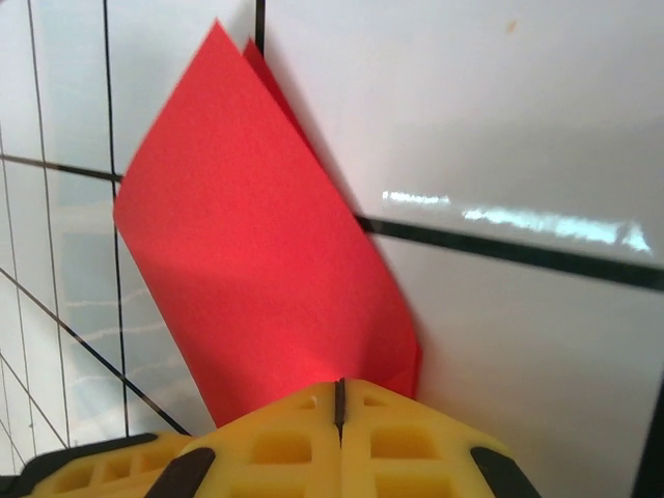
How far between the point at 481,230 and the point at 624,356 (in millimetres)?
30

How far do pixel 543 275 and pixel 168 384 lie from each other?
0.509ft

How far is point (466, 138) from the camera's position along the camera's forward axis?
0.077 m

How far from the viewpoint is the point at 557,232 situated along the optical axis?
0.069 metres

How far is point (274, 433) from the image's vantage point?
0.229ft

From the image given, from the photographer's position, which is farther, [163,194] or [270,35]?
[163,194]

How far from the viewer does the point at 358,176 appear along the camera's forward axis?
0.310ft

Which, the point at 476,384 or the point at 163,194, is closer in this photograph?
the point at 476,384

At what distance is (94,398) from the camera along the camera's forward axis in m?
0.239

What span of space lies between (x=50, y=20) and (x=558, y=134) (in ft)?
0.822

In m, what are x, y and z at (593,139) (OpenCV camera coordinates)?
(0.041, -0.018, 0.064)

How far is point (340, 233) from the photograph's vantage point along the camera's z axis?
0.322 ft

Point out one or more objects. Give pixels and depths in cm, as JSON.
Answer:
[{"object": "doubled sheet", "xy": [259, 270], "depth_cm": 11.7}]

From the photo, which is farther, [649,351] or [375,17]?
[375,17]

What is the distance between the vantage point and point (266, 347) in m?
0.121

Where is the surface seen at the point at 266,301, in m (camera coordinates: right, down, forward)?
(-0.019, 0.014, 0.118)

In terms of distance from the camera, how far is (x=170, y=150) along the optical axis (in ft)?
0.431

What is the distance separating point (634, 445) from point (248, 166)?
10.2 cm
